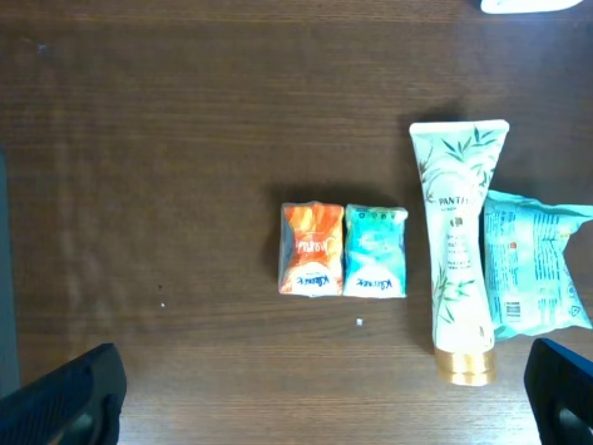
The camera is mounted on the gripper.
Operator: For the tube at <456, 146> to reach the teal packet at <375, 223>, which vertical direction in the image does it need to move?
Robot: Down
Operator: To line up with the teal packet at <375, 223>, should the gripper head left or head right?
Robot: Right
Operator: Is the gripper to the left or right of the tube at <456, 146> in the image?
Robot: Left
